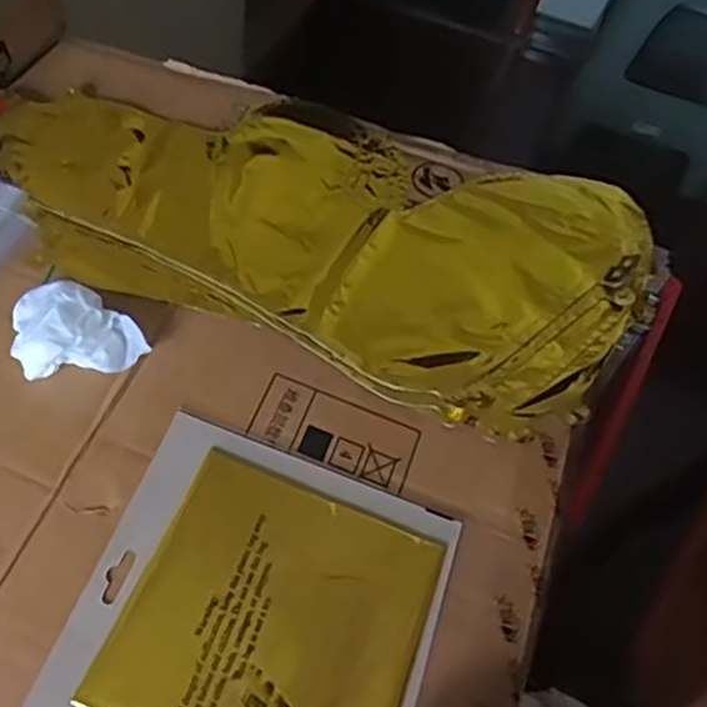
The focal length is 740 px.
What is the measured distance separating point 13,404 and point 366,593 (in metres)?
0.217

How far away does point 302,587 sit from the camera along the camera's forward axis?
36.1 centimetres

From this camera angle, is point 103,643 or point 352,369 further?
point 352,369

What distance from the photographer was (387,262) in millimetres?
497

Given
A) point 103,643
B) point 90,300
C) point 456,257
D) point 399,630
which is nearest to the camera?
point 103,643

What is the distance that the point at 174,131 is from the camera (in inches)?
21.21

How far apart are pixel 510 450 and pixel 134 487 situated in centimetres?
21.3

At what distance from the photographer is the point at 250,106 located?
0.576m

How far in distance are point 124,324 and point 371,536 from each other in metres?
0.181

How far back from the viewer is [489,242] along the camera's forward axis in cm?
52.4

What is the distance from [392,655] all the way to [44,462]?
8.00 inches

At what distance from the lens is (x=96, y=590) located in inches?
13.49

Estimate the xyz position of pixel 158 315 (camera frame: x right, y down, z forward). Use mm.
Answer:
(-119, -23, 437)

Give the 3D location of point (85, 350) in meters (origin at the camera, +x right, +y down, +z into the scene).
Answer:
(-0.152, -0.002, 0.400)

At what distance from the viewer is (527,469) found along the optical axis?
434 mm

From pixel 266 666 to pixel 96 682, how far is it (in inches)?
3.06

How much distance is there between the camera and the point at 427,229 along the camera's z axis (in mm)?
525

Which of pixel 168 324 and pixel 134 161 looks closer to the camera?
pixel 168 324

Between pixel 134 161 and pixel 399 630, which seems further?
pixel 134 161

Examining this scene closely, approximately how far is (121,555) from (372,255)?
0.252 metres

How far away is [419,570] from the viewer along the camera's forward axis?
383mm

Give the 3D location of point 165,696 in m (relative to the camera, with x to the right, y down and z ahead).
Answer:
(-0.085, 0.155, 0.319)

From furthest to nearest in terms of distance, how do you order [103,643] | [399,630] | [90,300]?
1. [90,300]
2. [399,630]
3. [103,643]
